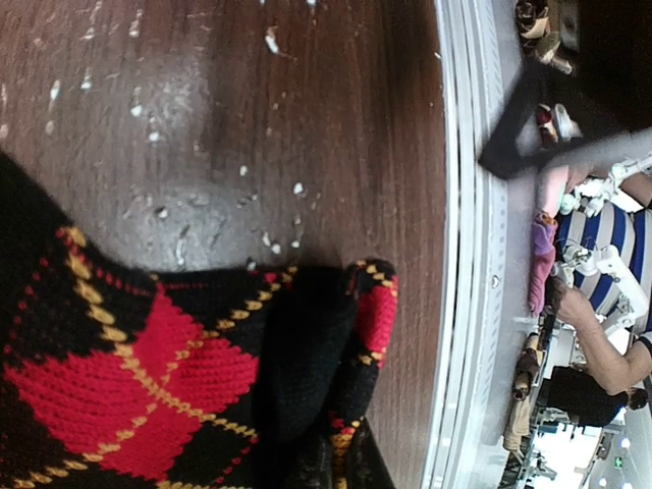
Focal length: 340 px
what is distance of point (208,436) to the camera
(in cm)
6.3 cm
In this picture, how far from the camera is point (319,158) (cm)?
9.3 cm
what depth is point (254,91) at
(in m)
0.074 m
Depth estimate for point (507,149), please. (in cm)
10.1 cm
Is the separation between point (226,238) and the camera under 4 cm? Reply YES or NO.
NO
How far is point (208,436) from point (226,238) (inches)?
1.7 in
